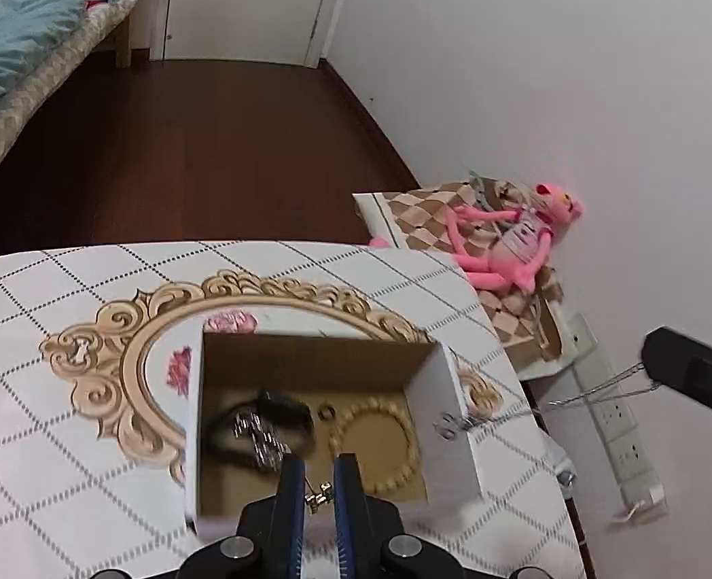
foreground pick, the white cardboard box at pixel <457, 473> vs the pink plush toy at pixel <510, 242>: white cardboard box
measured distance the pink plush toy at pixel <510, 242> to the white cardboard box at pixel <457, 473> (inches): 26.5
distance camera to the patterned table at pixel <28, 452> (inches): 8.4
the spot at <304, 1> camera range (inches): 72.9
